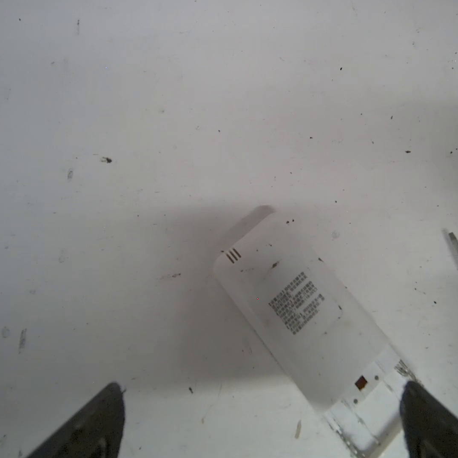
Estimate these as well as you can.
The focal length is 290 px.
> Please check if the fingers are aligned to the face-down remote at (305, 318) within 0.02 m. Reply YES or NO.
NO
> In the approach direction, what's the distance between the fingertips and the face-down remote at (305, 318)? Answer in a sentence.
The fingertips would draw even with the face-down remote at (305, 318) after a forward move of 0.057 m.
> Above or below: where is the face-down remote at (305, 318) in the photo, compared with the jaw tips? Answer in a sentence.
The face-down remote at (305, 318) appears above the jaw tips in the photo.
